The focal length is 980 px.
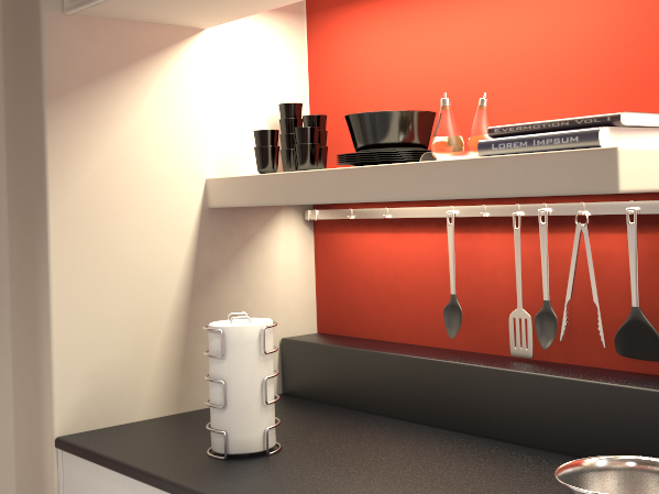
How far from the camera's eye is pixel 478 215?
239cm

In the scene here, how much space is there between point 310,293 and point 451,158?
970 mm

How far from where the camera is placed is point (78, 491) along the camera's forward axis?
2413 millimetres

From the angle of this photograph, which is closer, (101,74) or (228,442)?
(228,442)

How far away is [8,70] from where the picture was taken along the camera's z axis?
263 cm

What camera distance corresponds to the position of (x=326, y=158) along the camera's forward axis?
272 cm

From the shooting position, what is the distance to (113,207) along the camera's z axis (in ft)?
8.46

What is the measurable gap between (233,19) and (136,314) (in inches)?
32.5

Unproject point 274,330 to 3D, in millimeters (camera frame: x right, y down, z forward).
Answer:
(-160, 244, 2901)

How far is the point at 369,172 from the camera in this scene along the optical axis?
7.21 feet

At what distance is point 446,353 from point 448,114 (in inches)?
25.3

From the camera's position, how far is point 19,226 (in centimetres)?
262

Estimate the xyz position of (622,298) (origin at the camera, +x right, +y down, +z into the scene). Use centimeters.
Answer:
(64, 11, 212)

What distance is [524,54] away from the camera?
2297 millimetres

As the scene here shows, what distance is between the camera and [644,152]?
5.65 feet

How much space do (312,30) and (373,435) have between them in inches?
49.6

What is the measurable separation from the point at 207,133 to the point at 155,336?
1.89ft

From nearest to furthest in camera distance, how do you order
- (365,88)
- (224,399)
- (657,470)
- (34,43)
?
(657,470), (224,399), (34,43), (365,88)

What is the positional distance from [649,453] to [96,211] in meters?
1.47

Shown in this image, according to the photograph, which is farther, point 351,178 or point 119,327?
point 119,327

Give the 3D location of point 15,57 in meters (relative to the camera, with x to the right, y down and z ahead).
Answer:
(-0.82, -0.50, 2.59)

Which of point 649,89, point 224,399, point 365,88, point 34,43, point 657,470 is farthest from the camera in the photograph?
point 365,88

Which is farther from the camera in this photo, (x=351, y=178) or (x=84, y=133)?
(x=84, y=133)
